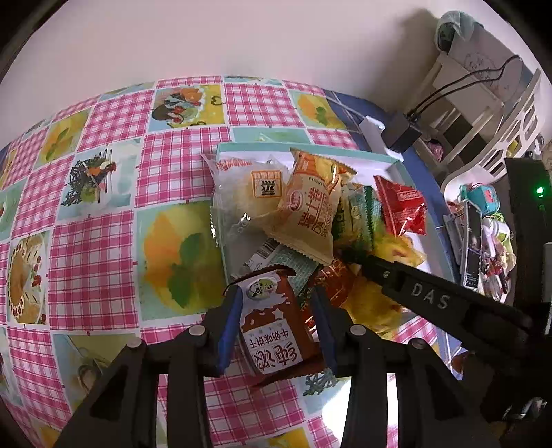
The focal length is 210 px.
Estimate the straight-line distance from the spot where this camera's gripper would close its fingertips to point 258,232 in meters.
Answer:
0.061

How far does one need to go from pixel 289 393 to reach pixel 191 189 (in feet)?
0.747

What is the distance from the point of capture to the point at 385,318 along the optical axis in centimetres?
14.1

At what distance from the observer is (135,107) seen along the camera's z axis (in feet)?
0.791

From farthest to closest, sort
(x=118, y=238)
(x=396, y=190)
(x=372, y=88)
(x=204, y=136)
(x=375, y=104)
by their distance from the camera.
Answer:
(x=375, y=104) > (x=372, y=88) > (x=204, y=136) > (x=396, y=190) > (x=118, y=238)

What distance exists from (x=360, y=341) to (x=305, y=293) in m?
0.087

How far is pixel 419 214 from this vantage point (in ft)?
0.663

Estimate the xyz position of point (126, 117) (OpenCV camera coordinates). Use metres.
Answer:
(-0.233, -0.187, 0.232)

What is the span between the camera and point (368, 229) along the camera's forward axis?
0.597ft

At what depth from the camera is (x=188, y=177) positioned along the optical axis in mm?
220

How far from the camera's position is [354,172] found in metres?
0.188

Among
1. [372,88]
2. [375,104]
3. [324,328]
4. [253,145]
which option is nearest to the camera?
[324,328]

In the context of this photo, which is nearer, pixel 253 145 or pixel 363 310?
pixel 363 310

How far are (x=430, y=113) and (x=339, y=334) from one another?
33.66 inches

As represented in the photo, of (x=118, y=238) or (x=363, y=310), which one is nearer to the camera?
(x=363, y=310)

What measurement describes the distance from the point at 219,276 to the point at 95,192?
0.615 feet

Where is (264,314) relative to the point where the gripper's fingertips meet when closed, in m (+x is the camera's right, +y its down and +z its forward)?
(-0.007, 0.014, -0.004)

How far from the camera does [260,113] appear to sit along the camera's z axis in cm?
30.1

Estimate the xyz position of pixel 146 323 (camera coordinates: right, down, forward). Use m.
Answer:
(-0.113, 0.076, 0.150)

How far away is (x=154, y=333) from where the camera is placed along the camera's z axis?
0.148 m

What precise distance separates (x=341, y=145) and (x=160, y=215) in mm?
288

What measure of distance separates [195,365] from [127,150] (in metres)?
0.281

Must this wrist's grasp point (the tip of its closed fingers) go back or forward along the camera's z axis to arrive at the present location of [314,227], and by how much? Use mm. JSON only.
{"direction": "forward", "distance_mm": 23}

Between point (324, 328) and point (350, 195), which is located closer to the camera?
point (324, 328)

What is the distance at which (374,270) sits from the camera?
0.468 feet

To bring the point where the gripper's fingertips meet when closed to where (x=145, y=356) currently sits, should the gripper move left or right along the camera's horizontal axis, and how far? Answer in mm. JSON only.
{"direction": "left", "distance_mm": 47}

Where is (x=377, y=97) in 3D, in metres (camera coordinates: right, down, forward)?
(0.287, -0.392, 0.450)
